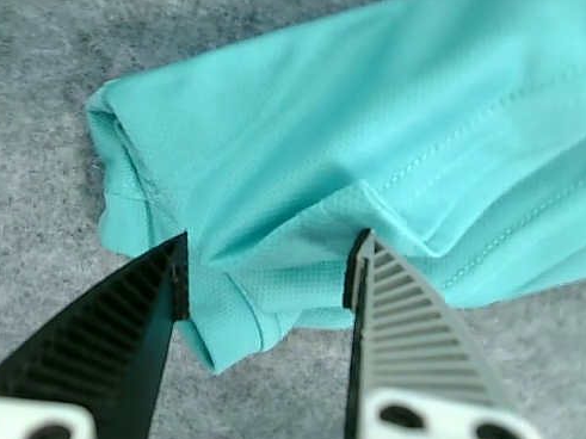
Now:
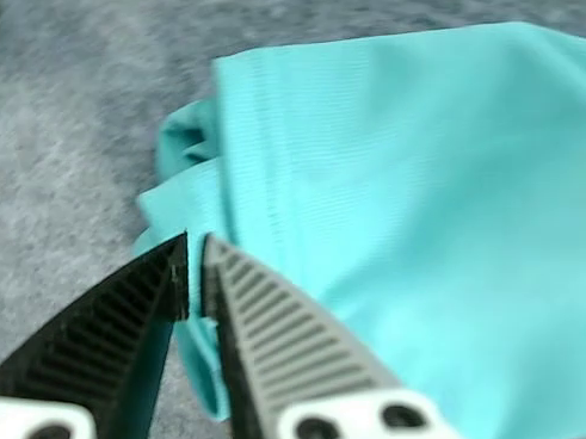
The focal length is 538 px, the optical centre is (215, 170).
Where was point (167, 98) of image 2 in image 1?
[86, 79]
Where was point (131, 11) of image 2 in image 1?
[24, 1]
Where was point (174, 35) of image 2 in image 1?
[73, 14]
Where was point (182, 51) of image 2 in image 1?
[85, 29]
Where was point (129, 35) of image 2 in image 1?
[30, 25]
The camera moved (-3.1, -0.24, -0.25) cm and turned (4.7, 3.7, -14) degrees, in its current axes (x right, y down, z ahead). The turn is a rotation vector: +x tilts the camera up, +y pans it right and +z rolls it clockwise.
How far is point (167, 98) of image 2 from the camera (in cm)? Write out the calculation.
Match in image 1: (86, 79)
Lens distortion: small
With the camera's turn undone = (86, 79) rotated by (-4.7, -3.7, 14) degrees = (72, 90)
Parallax in x = 72 - 167 = -95 px
Pixels from centre = 72 - 215 = -143 px
Depth = (focal length · move right - pixels from centre · move ahead) / parallax = (538 · (-3.1) - (-143) · (-0.25)) / (-95) = (-1667.8 - 35.75) / (-95) = -1703.55 / (-95) = 17.9 cm
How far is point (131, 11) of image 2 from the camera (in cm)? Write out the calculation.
Match in image 1: (24, 1)
Lens distortion: small
With the camera's turn undone = (24, 1) rotated by (-4.7, -3.7, 14) degrees = (31, 0)
Parallax in x = 31 - 131 = -100 px
Pixels from centre = 31 - 215 = -184 px
Depth = (focal length · move right - pixels from centre · move ahead) / parallax = (538 · (-3.1) - (-184) · (-0.25)) / (-100) = (-1667.8 - 46) / (-100) = -1713.8 / (-100) = 17.1 cm
